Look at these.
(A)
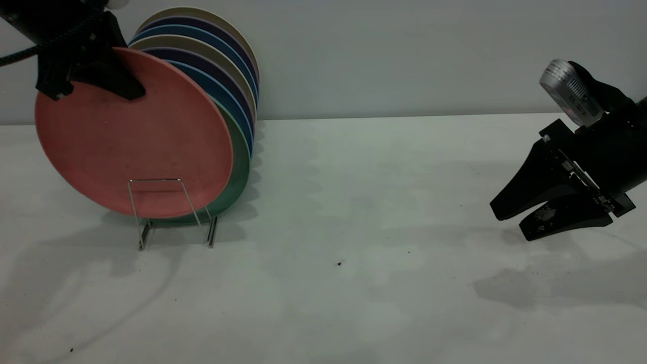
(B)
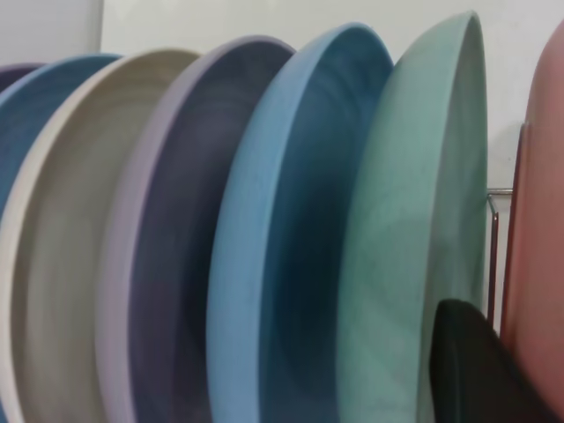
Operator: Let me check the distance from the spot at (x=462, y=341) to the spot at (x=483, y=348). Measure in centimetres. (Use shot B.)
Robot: approximately 0.4 cm
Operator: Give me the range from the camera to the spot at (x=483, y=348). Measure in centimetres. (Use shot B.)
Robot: approximately 10.4 cm
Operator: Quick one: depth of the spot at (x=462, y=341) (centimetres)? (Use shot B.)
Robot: approximately 10.7 cm
